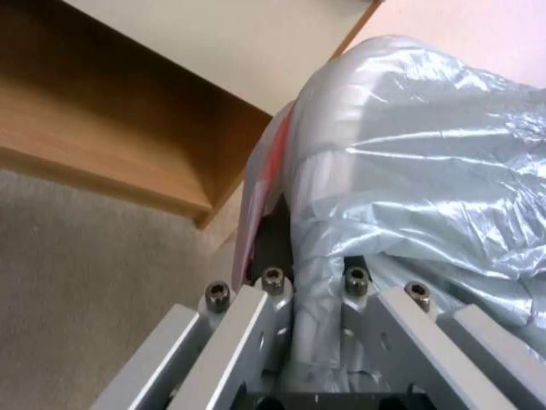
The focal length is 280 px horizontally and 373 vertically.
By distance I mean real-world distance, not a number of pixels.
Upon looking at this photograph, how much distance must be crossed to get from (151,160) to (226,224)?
0.18 meters

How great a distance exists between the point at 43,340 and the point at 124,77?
33.2cm

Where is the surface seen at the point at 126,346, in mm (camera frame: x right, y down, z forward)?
(-217, 157, 412)

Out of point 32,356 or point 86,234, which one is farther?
point 86,234

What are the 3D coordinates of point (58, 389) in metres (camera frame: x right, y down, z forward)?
(-0.273, 0.175, 0.352)

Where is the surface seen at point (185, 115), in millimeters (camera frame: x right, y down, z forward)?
(-170, -133, 545)

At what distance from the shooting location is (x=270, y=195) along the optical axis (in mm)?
131

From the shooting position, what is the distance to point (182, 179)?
19.55 inches

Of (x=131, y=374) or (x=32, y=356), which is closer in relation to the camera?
(x=131, y=374)

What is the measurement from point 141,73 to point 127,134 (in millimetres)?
111

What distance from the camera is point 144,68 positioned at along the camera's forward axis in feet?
1.71

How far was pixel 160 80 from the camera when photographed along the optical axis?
1.757 feet

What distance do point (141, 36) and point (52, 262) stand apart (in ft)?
1.03

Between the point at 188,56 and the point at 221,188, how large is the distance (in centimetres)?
24.3

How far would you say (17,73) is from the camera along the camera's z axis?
39.2 centimetres

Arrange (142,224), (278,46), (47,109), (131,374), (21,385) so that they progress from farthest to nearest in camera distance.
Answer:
(142,224)
(47,109)
(21,385)
(278,46)
(131,374)

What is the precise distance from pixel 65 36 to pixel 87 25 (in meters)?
0.05

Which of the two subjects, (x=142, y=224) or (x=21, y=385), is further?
(x=142, y=224)

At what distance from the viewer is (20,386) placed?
1.103 feet

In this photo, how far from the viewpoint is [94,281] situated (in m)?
0.42

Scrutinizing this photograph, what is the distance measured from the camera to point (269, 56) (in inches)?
10.52

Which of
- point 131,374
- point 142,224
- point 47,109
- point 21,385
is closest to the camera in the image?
point 131,374

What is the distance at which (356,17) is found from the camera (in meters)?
0.25
